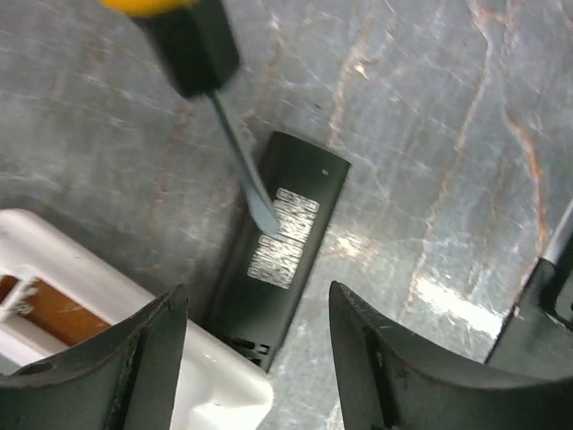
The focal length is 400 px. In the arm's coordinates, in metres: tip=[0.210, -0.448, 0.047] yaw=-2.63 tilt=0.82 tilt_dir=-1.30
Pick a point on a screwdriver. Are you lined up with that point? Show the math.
Screwdriver: pixel (190, 35)
Spot straight below the gripper: (244, 284)
Offset right in the picture ≈ -0.028 m
Offset up in the picture ≈ 0.056 m
Picture right, in the arm's axes = (cos(yaw), sin(yaw)) = (cos(-2.63), sin(-2.63)) = (-0.872, -0.490)
Picture up, in the arm's axes = (-sin(yaw), cos(yaw)) = (0.490, -0.872)
Move = offset right × picture right + offset up × picture up = -0.028 × (-0.872, -0.490) + 0.056 × (0.490, -0.872) = (0.052, -0.035) m
Target = tip + move = (0.210, -0.448) + (0.052, -0.035) = (0.262, -0.483) m
Distance to move = √(0.052² + (-0.035)²) = 0.063 m
Lined up (within 0.02 m)? 0.063 ≥ 0.02, so no
